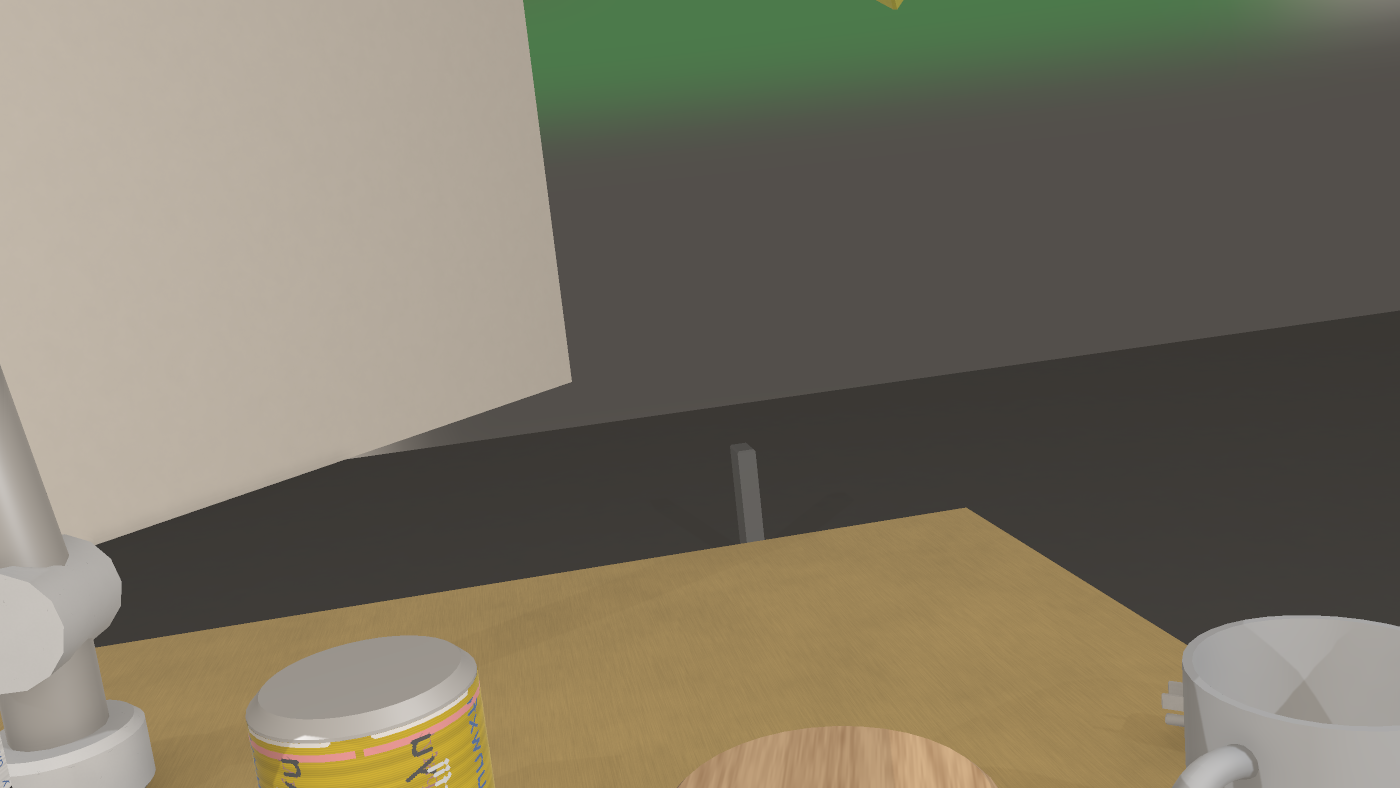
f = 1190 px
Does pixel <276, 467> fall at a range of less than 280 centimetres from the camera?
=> Nope
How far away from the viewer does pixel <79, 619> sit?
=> 52.7 centimetres
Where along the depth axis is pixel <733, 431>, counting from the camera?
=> 428.8 centimetres
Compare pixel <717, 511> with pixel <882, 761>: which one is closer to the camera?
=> Pixel <882, 761>
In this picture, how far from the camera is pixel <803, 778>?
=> 22.7 centimetres
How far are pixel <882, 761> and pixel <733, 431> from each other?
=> 406.0 centimetres
